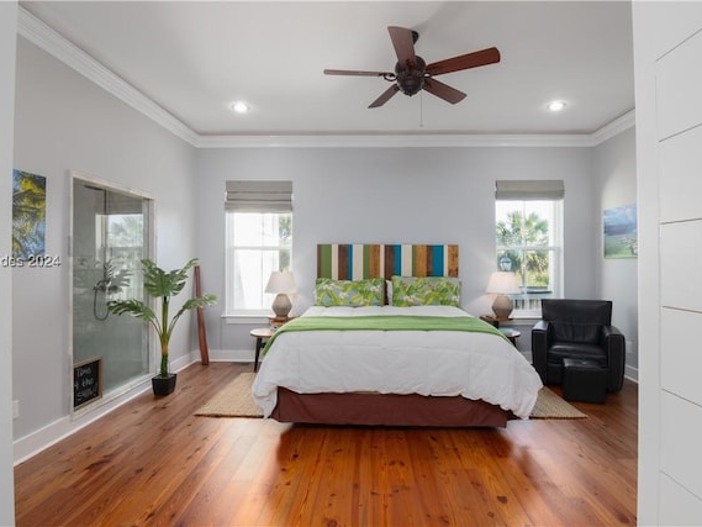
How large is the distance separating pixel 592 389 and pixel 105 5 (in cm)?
460

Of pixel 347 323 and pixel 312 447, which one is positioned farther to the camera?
pixel 347 323

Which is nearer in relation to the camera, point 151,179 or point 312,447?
point 312,447

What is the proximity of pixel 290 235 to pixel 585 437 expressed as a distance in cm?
364

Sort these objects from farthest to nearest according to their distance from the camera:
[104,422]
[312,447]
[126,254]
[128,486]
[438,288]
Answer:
[438,288] → [126,254] → [104,422] → [312,447] → [128,486]

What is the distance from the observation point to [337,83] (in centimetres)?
333

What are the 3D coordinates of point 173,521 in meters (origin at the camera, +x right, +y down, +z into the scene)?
(-0.85, 1.24, 1.85)

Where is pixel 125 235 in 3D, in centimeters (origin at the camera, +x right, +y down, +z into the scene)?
(-208, -26, 355)

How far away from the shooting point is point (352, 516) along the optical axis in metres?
1.85

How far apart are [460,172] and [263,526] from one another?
415 cm

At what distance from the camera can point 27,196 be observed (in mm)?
2484

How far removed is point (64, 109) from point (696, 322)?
3.63 m

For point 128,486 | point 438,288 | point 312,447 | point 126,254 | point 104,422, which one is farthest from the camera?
point 438,288

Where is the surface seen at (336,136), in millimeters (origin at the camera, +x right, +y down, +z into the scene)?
(-177, -1565, 4693)

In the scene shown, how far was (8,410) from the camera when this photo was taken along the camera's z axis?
0.88 meters

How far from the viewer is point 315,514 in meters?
1.87

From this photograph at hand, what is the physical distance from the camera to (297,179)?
4782mm

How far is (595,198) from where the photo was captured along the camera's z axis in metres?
4.56

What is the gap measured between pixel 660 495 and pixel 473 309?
4.09m

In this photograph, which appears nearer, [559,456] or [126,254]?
[559,456]

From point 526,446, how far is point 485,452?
318mm

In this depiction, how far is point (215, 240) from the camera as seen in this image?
4836 millimetres

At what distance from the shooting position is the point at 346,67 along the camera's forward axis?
306 centimetres
